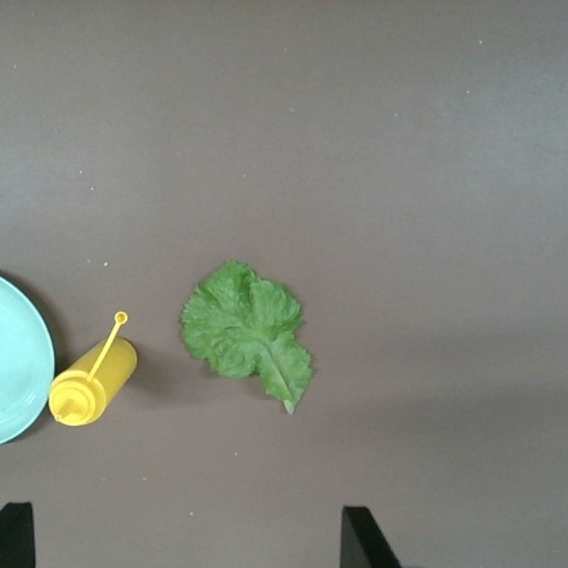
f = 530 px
the lettuce leaf breadth = 14.2 centimetres
the yellow squeeze bottle distance from lens = 41.3 centimetres
